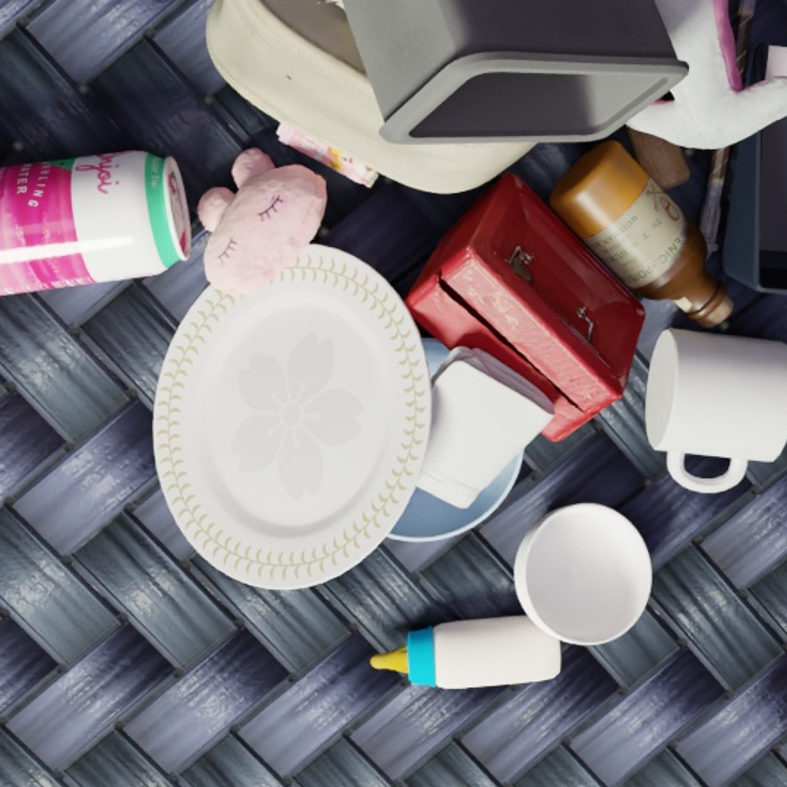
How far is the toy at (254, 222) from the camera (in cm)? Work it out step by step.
Opposite edges: (249, 148), (249, 293)
Actual size ≈ 10.3 cm
Apparent size = 293 - 148 = 145 px
Focal length ≈ 1340 px
Depth = focal length · actual size / apparent size = 1340 · 10.3 / 145 = 95.2 cm
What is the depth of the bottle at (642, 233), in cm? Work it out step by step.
Opposite edges: (574, 163), (725, 322)
Actual size ≈ 16.2 cm
Apparent size = √((725 - 574)² + (322 - 163)²) = 219 px
Depth = focal length · actual size / apparent size = 1340 · 16.2 / 219 = 99.1 cm
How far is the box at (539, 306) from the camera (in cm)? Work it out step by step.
Opposite edges: (447, 232), (622, 397)
Actual size ≈ 17.1 cm
Apparent size = √((622 - 447)² + (397 - 232)²) = 241 px
Depth = focal length · actual size / apparent size = 1340 · 17.1 / 241 = 95.1 cm
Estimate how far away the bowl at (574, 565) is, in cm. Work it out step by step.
Opposite edges: (583, 503), (583, 646)
Actual size ≈ 11.0 cm
Apparent size = 646 - 503 = 143 px
Depth = focal length · actual size / apparent size = 1340 · 11.0 / 143 = 103.1 cm
